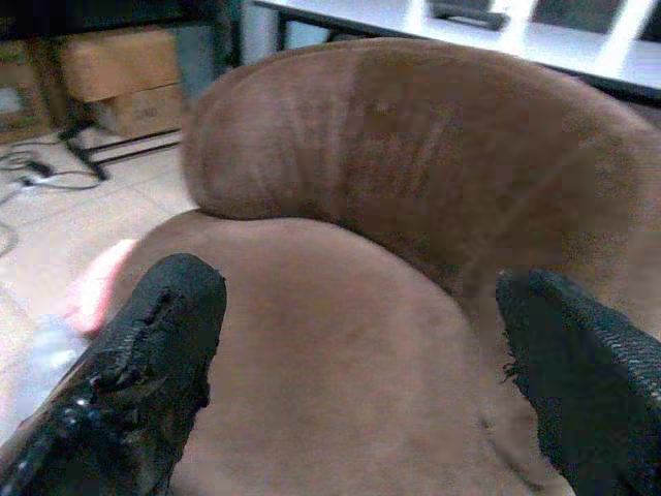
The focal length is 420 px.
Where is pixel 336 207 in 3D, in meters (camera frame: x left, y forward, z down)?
(-0.013, 0.866, -0.076)

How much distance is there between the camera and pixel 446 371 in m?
0.597

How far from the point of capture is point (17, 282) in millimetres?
1182

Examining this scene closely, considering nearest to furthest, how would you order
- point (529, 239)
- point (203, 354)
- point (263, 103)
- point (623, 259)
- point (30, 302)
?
point (203, 354) → point (623, 259) → point (529, 239) → point (263, 103) → point (30, 302)

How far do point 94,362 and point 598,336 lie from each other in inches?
3.15

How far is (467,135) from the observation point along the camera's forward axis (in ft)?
2.241

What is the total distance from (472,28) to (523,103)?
517 millimetres

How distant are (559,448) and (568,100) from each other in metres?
0.665

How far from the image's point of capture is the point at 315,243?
801 millimetres

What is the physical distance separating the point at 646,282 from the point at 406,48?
0.570m

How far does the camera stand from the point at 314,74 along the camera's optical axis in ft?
2.633

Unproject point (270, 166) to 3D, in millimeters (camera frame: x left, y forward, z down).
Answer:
(117, 827, -151)

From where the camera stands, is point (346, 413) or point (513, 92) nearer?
point (346, 413)

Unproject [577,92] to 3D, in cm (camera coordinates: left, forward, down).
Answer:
(-36.8, 62.3, -22.5)

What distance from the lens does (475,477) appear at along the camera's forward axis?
49.3cm

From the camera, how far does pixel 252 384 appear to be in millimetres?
532

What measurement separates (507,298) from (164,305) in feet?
0.253

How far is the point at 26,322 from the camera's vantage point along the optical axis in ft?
3.522

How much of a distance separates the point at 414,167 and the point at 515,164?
0.569ft

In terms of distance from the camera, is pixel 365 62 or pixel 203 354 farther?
pixel 365 62

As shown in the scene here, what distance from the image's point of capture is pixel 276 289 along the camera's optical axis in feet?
2.161

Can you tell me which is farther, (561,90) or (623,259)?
(561,90)

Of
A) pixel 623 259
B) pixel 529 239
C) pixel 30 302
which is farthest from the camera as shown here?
pixel 30 302
